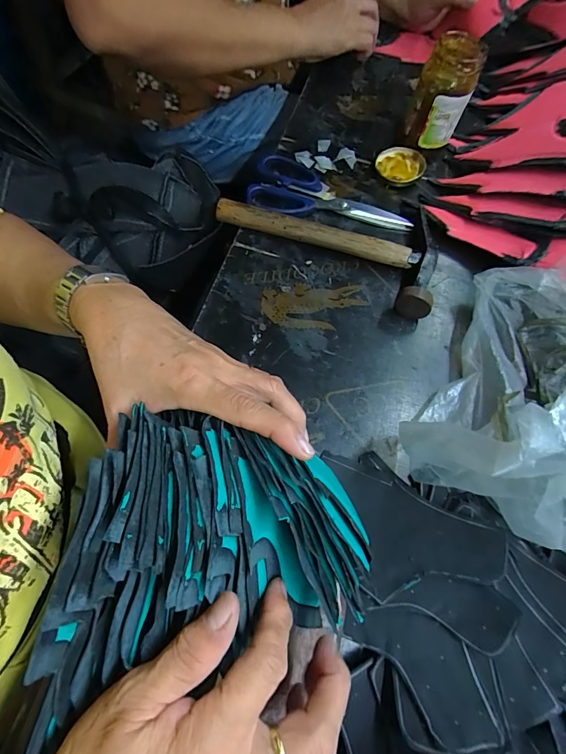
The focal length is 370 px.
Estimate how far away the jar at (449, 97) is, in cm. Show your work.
Endpoints: (469, 33), (414, 148)
True span ≈ 14.5 cm
Apparent span = √((469 - 414)² + (148 - 33)²) = 127 px
Distance from the camera = focal length × true span / apparent span = 370 × 14.5 / 127 = 42.2 cm
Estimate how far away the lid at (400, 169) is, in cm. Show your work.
Endpoints: (374, 166), (426, 165)
True span ≈ 6.4 cm
Apparent span = √((426 - 374)² + (166 - 165)²) = 52 px
Distance from the camera = focal length × true span / apparent span = 370 × 6.4 / 52 = 45.5 cm
